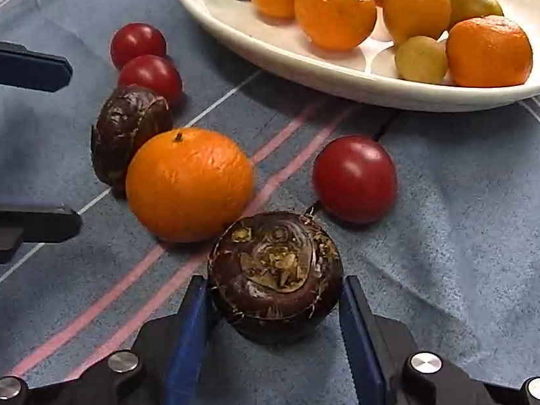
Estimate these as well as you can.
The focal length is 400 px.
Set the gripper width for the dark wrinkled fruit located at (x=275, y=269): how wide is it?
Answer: 4.0 cm, roughly.
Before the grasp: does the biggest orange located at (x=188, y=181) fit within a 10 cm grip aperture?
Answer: yes
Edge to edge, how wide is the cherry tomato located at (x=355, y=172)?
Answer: Probably around 3.0 cm.
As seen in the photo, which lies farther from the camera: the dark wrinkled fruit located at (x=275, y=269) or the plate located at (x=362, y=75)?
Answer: My answer is the plate.
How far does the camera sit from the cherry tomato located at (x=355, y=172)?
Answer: Around 13.7 cm.
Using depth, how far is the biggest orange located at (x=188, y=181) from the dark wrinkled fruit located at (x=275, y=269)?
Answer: 3.9 cm or so.
